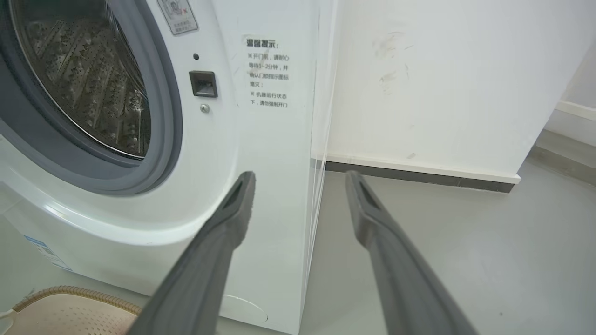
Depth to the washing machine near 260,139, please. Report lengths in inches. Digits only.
7.8
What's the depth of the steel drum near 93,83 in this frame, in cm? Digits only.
53.4
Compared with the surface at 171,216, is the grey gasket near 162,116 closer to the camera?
Yes.
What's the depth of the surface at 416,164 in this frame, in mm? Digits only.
833
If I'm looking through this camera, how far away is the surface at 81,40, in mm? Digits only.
509
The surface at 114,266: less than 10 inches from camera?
No.
